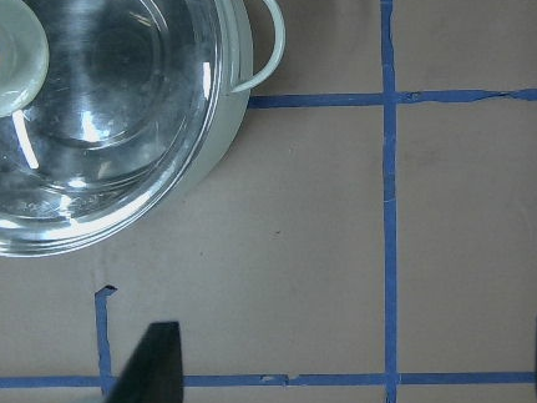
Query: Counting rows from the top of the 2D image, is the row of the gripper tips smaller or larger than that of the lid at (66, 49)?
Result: larger
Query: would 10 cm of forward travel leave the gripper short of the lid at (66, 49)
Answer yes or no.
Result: yes
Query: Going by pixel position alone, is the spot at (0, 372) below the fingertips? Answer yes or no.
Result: yes
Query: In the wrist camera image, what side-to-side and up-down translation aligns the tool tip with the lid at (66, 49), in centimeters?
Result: 16.9 cm to the left and 8.0 cm up
